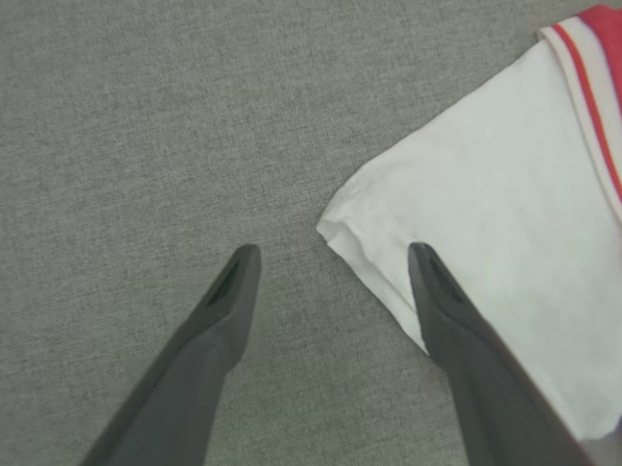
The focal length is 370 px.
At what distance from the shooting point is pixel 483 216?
13.7 cm

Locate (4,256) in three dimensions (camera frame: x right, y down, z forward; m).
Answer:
(-0.109, 0.008, 0.132)

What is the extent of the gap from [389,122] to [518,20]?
0.070 meters

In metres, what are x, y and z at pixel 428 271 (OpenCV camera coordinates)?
(0.030, 0.010, 0.092)

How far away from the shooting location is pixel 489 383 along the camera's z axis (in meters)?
0.068

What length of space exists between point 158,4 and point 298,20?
5.3 cm

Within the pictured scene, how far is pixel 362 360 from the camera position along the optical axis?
0.136 m

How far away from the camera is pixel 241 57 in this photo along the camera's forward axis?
5.42 inches

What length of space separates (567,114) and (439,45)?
0.057 m

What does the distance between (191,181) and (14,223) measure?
65mm

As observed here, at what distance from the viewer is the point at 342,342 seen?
0.445 ft

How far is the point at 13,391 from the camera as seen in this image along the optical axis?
0.130 metres

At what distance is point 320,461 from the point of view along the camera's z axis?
0.135 meters

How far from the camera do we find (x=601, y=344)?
0.138m

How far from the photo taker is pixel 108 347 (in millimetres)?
131

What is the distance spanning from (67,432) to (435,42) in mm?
199

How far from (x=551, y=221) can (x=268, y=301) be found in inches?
4.37

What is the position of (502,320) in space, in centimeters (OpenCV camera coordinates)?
(7.3, 3.3, 13.9)
